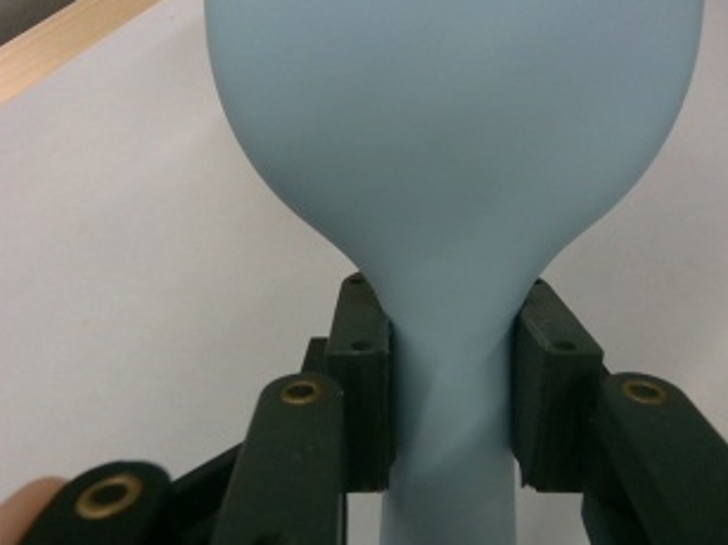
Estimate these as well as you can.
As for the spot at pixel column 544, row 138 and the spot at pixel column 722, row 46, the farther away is the spot at pixel column 722, row 46.
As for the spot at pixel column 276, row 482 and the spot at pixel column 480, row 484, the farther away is the spot at pixel column 480, row 484.
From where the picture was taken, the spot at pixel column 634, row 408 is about 2.4 in away.
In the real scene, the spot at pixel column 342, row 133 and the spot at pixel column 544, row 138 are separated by 1.0 in, point to point.
